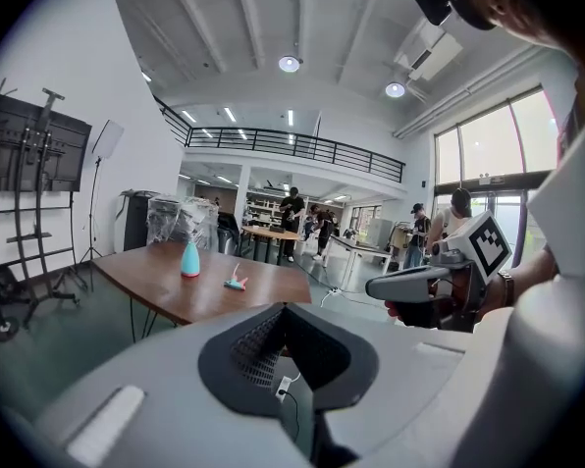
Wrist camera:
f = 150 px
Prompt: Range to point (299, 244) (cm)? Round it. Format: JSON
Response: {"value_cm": 404}

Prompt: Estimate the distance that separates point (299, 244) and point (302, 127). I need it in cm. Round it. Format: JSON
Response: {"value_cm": 486}

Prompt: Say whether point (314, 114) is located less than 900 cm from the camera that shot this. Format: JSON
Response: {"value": true}

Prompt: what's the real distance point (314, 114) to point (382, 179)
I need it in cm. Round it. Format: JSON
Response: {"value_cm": 330}

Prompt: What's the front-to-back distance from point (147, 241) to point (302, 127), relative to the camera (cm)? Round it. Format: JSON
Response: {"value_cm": 426}

